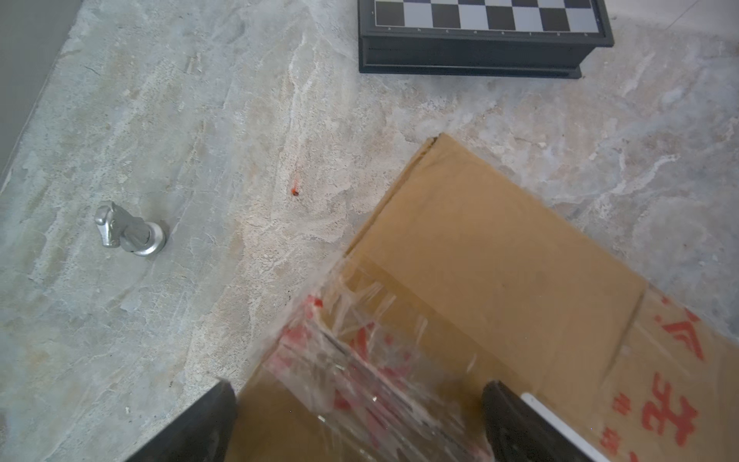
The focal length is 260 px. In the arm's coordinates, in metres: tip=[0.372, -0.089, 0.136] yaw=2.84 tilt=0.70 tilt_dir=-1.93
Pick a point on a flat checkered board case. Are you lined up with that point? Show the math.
Flat checkered board case: at (479, 32)
Where the gripper would land, going straight down: (346, 348)
Error right in the image ≈ 0.126 m
Error up in the image ≈ 0.271 m
Image right, in the arm's axes = (cos(yaw), sin(yaw)) = (cos(2.84), sin(2.84)) = (-0.955, 0.297)
Image up, in the arm's axes = (-sin(yaw), cos(yaw)) = (-0.297, -0.955)
Move = error right × image right + error up × image up = 0.126 × (-0.955, 0.297) + 0.271 × (-0.297, -0.955) = (-0.201, -0.221) m
New position = tip + move = (0.372, -0.089) + (-0.201, -0.221) = (0.171, -0.310) m
Length of the move = √((-0.201)² + (-0.221)²) = 0.299 m
Lined up (within 0.02 m)? 0.299 ≥ 0.02, so no
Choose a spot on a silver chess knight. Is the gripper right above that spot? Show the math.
Silver chess knight: at (130, 232)
Where the gripper would land, going straight down: (346, 348)
Error right in the image ≈ -0.172 m
Error up in the image ≈ 0.088 m
Image right, in the arm's axes = (cos(yaw), sin(yaw)) = (cos(2.84), sin(2.84)) = (-0.955, 0.297)
Image up, in the arm's axes = (-sin(yaw), cos(yaw)) = (-0.297, -0.955)
Move = error right × image right + error up × image up = -0.172 × (-0.955, 0.297) + 0.088 × (-0.297, -0.955) = (0.138, -0.135) m
New position = tip + move = (0.372, -0.089) + (0.138, -0.135) = (0.510, -0.224) m
Length of the move = √(0.138² + (-0.135)²) = 0.193 m
Lined up (within 0.02 m)? 0.193 ≥ 0.02, so no
